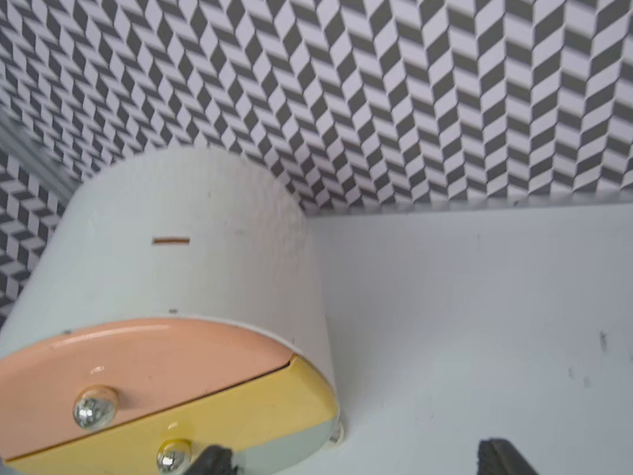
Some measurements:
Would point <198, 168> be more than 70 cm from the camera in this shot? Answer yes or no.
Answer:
no
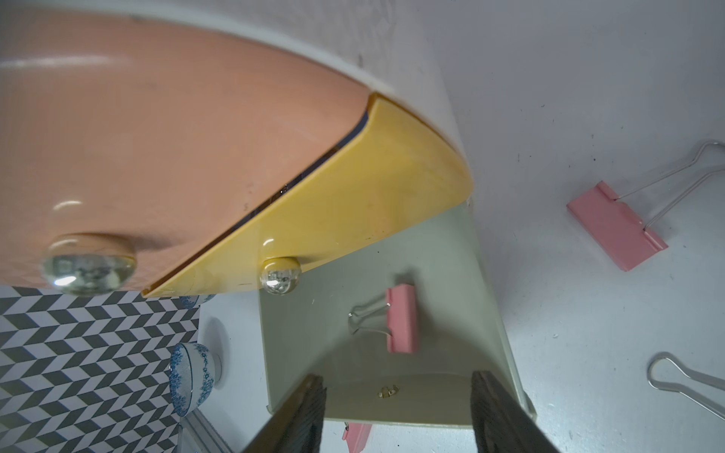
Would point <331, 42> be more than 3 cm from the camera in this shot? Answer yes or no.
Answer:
yes
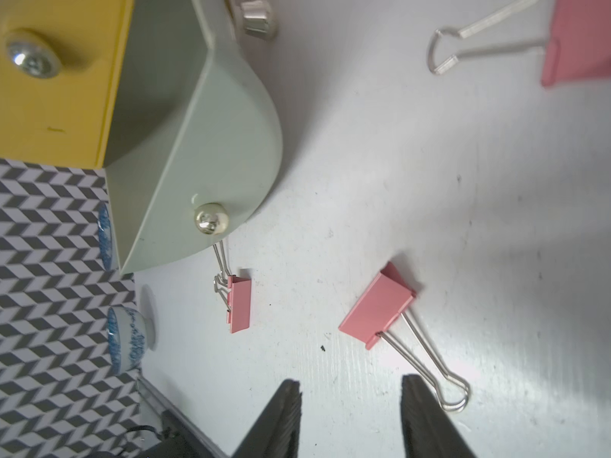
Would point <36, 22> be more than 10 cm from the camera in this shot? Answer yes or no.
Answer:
yes
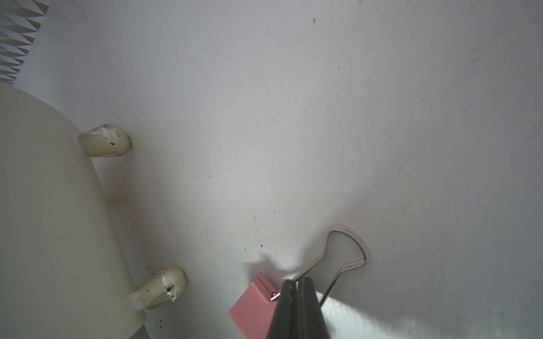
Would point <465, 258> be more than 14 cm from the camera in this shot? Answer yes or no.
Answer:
no
